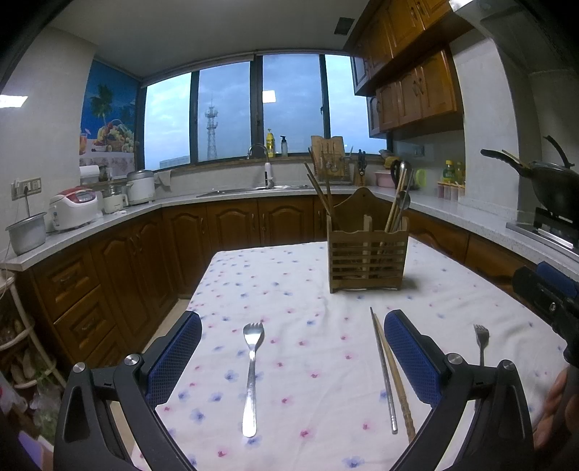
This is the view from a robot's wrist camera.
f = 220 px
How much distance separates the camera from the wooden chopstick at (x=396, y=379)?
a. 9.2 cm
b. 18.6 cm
b.

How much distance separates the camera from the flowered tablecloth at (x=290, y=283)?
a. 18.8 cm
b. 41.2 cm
b.

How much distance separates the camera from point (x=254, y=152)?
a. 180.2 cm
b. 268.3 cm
a.

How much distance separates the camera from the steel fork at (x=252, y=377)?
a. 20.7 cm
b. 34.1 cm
a.

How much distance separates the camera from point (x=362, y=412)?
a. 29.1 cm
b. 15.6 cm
b.

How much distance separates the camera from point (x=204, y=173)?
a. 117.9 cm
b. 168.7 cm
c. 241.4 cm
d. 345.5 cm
b.

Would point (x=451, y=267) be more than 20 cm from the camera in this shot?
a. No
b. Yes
b.

